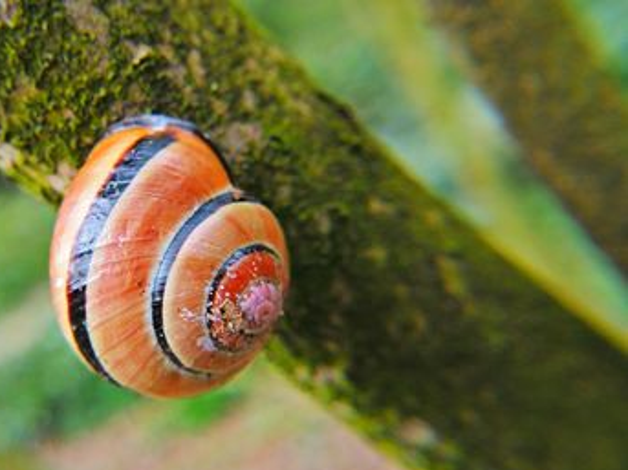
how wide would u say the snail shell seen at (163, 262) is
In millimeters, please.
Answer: 21
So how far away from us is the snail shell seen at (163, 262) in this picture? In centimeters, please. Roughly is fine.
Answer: 11
